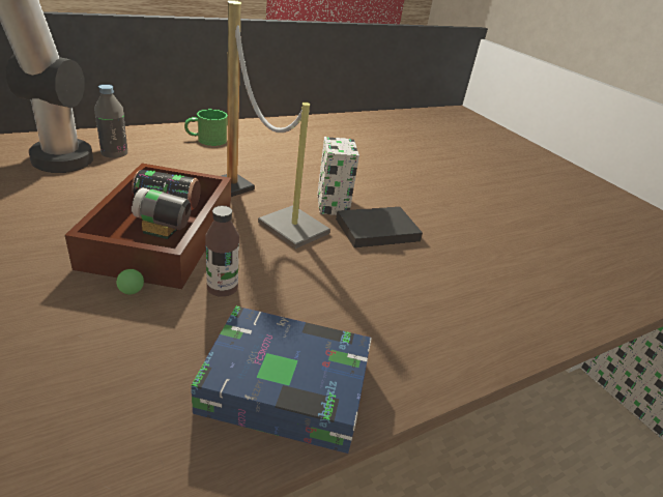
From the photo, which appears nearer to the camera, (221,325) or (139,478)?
(139,478)

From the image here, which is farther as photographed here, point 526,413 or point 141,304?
point 526,413

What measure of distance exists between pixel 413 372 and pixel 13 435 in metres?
0.550

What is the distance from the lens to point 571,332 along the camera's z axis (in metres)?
0.902

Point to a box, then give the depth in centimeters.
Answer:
[337,175], 108.6 centimeters

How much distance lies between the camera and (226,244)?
2.634 ft

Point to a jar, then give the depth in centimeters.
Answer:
(162, 208), 92.6 centimeters

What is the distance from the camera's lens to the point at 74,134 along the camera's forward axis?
115.3 centimetres

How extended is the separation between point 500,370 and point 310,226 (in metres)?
0.484

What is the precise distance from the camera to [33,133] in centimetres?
130.0

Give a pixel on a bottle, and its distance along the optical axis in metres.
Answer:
[222, 254], 0.811 metres

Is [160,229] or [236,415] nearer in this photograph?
[236,415]

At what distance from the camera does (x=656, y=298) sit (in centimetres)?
102.8

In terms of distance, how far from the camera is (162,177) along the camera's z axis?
989 millimetres

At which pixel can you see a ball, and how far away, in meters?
[130,282], 0.813 meters

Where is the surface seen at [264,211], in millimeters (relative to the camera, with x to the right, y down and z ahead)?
(-152, -84, 1118)

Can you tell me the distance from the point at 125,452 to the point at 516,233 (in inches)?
37.45

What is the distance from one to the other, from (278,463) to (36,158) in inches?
36.33

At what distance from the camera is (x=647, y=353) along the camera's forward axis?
150.5cm

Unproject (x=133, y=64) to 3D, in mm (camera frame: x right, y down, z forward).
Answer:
(-538, -499, 1331)

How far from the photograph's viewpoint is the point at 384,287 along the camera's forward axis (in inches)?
37.15
